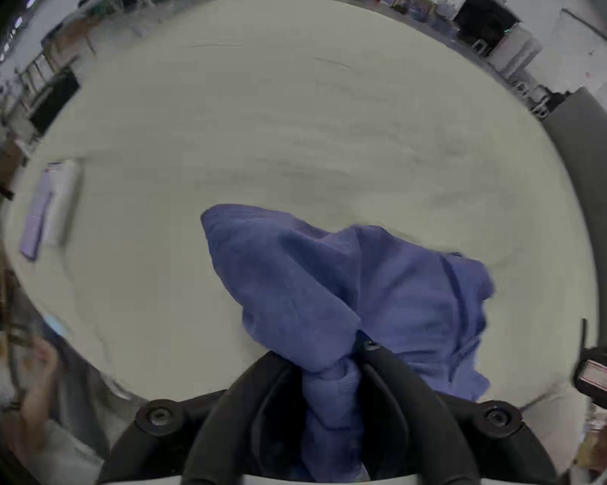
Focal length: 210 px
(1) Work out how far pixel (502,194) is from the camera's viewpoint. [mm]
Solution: It's about 298 mm away.
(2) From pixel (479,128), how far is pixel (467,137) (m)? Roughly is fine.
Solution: That's roughly 0.09 m.
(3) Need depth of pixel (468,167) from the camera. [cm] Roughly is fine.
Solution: Estimated at 29 cm.
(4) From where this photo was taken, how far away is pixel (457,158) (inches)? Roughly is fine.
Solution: 11 in.
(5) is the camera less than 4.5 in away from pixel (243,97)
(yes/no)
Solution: no
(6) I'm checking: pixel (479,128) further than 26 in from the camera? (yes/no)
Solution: no
